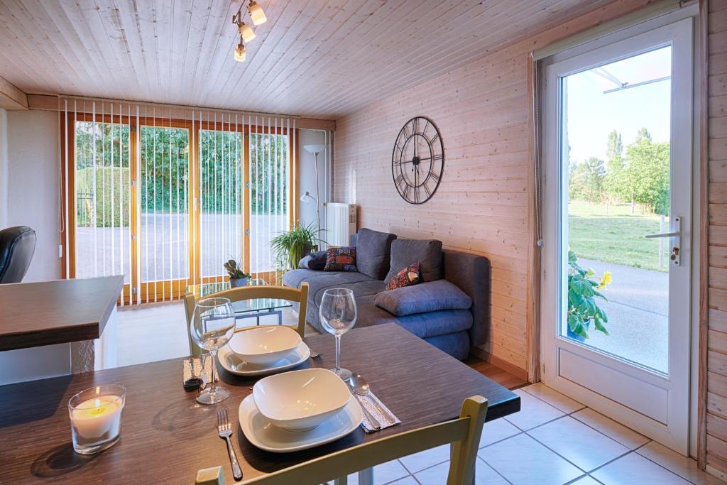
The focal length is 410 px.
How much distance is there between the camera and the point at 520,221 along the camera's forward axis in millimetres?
2947

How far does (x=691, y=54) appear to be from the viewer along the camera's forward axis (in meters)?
2.01

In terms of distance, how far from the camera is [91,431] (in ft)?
2.55

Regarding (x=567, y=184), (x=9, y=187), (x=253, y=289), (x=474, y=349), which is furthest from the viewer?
(x=9, y=187)

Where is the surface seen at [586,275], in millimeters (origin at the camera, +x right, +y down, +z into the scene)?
(1448, 216, 2635)

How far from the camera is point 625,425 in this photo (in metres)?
2.37

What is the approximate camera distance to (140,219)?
5.05 meters

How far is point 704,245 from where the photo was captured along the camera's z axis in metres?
1.96

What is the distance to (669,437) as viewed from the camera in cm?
215

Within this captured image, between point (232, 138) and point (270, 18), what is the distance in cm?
312

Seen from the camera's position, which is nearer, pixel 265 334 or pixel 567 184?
pixel 265 334

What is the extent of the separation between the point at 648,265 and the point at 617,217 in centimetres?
33

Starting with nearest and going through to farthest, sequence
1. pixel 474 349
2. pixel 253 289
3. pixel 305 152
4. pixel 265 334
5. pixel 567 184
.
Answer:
pixel 265 334 → pixel 253 289 → pixel 567 184 → pixel 474 349 → pixel 305 152

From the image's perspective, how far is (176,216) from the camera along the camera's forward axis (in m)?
5.20

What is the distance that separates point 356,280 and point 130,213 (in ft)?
9.88

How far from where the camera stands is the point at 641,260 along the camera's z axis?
231 centimetres

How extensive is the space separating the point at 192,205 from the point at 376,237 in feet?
8.34

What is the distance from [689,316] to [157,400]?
2.41 meters

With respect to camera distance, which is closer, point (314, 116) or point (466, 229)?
point (466, 229)

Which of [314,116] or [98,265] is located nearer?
[98,265]

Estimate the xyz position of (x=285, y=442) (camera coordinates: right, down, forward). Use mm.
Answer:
(-150, 388, 787)

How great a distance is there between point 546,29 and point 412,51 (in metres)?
0.97

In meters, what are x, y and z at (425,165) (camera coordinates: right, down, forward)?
(0.61, -0.76, 4.00)
